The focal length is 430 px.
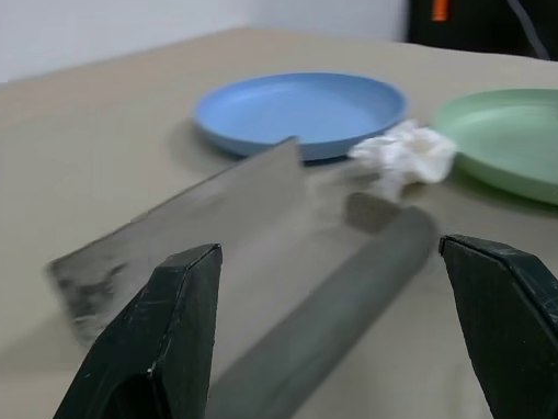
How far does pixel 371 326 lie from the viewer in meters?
0.198

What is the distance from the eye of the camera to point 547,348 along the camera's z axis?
0.063 metres

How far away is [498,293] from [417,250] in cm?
14.1

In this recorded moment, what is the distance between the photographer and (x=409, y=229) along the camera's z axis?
8.49 inches

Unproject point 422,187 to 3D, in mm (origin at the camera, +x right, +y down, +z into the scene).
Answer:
(100, -16, 300)

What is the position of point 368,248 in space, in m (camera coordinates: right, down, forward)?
(0.042, 0.018, 0.203)

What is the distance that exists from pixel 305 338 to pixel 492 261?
3.78 inches

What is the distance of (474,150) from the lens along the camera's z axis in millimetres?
331

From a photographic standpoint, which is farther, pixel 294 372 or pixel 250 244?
pixel 250 244

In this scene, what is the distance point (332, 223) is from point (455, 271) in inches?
6.38

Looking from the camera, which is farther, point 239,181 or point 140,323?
point 239,181

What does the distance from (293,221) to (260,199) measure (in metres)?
0.034

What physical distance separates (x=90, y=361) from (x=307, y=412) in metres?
0.122

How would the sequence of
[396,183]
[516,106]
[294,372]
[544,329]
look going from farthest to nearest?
[516,106] > [396,183] > [294,372] > [544,329]

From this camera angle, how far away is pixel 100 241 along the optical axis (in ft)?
0.531

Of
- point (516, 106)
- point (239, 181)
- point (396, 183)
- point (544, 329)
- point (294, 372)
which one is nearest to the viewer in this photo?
point (544, 329)

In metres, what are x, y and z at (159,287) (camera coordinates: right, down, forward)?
(-0.021, 0.014, 0.076)

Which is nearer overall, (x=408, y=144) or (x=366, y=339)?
(x=366, y=339)

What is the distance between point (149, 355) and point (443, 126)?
0.335 metres

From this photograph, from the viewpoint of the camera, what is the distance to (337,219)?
0.865 ft

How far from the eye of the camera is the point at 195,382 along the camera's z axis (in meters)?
0.075

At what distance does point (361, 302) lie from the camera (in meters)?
0.180

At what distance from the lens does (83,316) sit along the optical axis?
6.75 inches
